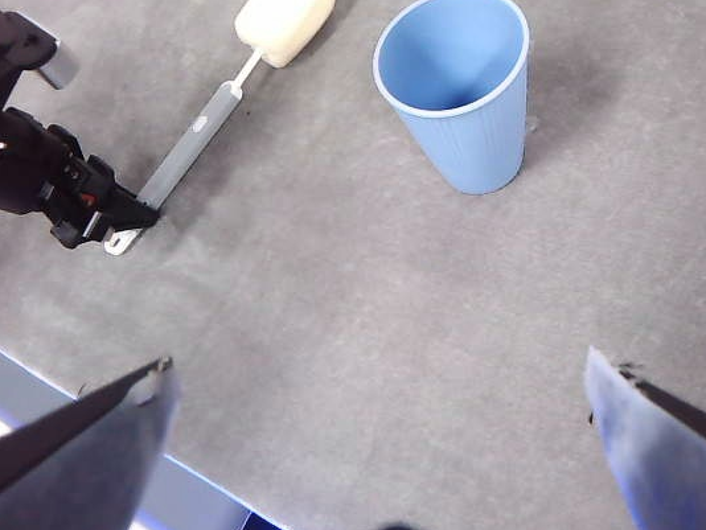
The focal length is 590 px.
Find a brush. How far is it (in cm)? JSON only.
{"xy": [201, 143], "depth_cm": 49.3}
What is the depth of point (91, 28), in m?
0.601
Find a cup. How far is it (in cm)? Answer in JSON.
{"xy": [464, 89], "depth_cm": 39.3}
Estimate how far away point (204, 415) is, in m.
0.397
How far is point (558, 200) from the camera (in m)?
0.379
